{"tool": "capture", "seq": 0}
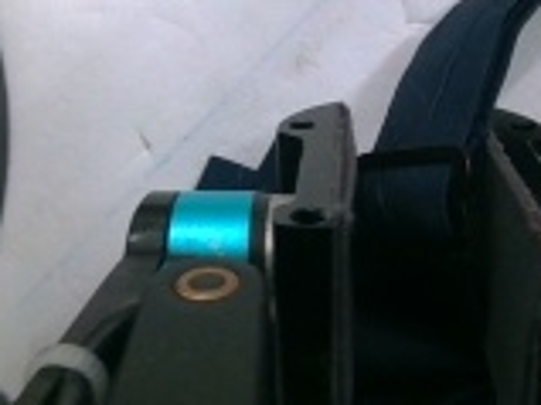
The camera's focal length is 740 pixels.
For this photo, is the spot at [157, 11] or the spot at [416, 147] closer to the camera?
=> The spot at [416, 147].
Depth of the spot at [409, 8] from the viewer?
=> 12 cm.
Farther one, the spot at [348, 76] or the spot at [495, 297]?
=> The spot at [348, 76].
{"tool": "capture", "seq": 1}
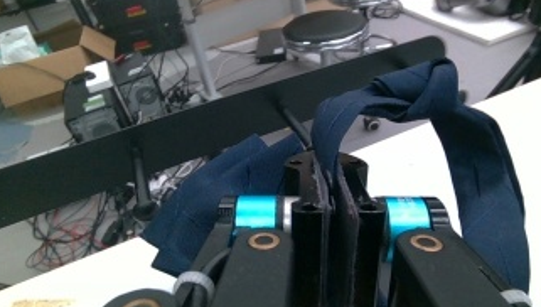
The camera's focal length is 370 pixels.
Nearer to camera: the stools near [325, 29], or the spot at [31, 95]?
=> The stools near [325, 29].
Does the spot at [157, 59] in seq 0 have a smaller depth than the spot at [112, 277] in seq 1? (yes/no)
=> Yes.
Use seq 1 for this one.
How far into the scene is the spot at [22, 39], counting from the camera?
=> 209 cm.
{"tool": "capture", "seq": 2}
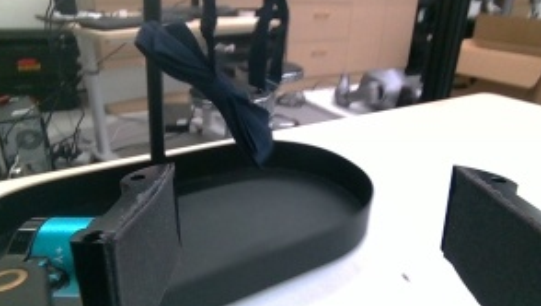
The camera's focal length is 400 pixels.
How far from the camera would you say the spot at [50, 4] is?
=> 160 cm.
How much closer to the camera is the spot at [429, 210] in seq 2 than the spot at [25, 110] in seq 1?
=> 196 cm.
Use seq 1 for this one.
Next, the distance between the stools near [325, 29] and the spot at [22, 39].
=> 175 cm.
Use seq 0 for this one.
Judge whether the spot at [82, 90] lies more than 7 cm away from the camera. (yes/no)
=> Yes.
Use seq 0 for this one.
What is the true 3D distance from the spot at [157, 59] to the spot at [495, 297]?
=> 7 cm.
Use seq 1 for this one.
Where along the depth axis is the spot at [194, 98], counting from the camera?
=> 200 cm.
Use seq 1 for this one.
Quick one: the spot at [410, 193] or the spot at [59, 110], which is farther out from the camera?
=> The spot at [59, 110].
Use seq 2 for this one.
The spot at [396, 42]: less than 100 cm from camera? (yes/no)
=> No.
